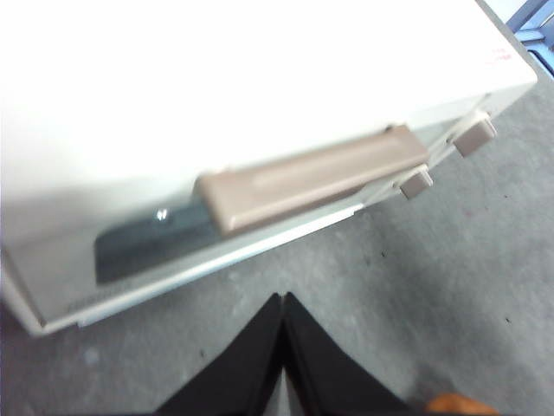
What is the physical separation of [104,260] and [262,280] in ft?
0.597

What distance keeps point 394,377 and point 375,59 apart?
0.954ft

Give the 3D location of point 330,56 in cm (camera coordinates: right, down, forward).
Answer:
(2.4, -7.8, 20.2)

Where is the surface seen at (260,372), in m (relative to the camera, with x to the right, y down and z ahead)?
(-0.005, 0.035, 0.084)

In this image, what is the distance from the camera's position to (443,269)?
458mm

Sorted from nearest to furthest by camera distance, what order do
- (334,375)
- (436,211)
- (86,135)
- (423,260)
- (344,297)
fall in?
(334,375), (86,135), (344,297), (423,260), (436,211)

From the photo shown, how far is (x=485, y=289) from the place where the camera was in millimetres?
465

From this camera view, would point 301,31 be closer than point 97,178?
No

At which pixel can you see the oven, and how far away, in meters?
(215,87), 0.165 meters

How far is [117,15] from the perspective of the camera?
0.544 feet

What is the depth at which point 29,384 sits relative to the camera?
270 millimetres

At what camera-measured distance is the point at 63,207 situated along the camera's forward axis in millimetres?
141

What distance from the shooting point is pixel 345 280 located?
0.402 m

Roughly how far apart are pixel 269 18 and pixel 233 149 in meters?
0.080

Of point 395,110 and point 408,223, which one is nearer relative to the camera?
point 395,110

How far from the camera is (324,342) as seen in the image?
89 millimetres

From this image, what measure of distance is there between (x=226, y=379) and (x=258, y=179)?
110 millimetres

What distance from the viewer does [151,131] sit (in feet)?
0.477
